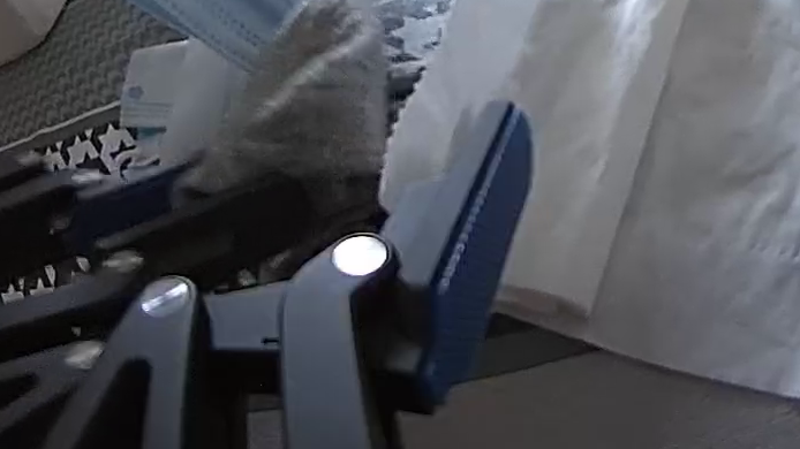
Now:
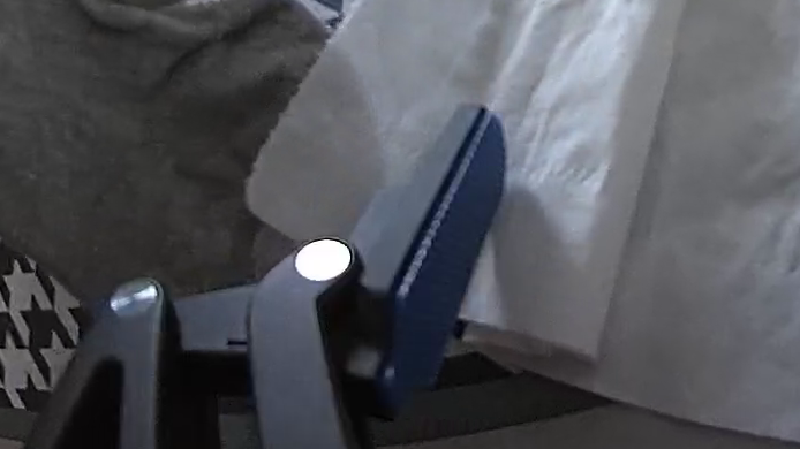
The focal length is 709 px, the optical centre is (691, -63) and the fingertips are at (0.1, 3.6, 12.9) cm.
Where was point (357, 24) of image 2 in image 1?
[416, 58]
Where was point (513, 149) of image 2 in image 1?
[537, 148]
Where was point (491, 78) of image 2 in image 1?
[523, 95]
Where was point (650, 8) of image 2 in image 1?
[647, 38]
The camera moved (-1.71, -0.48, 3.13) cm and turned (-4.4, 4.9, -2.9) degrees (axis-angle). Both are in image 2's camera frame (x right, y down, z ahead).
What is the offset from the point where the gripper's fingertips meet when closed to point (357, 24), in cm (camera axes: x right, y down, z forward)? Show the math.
In image 1: (416, 58)
Lens distortion: significant, but it mostly cancels in the depth
Without the rotation = (416, 58) rotated by (4.4, -4.9, 2.9) degrees = (342, -10)
Parallax in y = -10 − 24 = -34 px
Pixels from centre = -10 − (-63) = 53 px
Depth = (focal length × move down − pixels from centre × move ahead) ÷ parallax = (709 × (-0.48) − 53 × 3.13) ÷ (-34) = (-340.32 − 165.89) ÷ (-34) = -506.21 ÷ (-34) = 14.9 cm
Right of the camera ≈ -7.7 cm
Down from the camera ≈ 2.0 cm
Offset = (right, down, depth) − fingertips = (-7.7, 2.0, 14.9) − (0.1, 3.6, 12.9) = (-7.8, -1.6, 2.0) cm
If I closed now, would that point be between the fingertips? no
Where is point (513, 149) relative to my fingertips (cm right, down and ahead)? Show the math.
In image 1: (537, 148)
Lens distortion: small
Without the rotation = (537, 148) rotated by (4.4, -4.9, 2.9) degrees = (467, 85)
Parallax in y = 85 − 149 = -64 px
Pixels from centre = 85 − (-63) = 148 px
Depth = (focal length × move down − pixels from centre × move ahead) ÷ parallax = (709 × (-0.48) − 148 × 3.13) ÷ (-64) = (-340.32 − 463.24) ÷ (-64) = -803.56 ÷ (-64) = 12.6 cm
Right of the camera ≈ -3.3 cm
Down from the camera ≈ 3.9 cm
Offset = (right, down, depth) − fingertips = (-3.3, 3.9, 12.6) − (0.1, 3.6, 12.9) = (-3.4, 0.3, -0.3) cm
If I closed now, would that point be between the fingertips? maybe
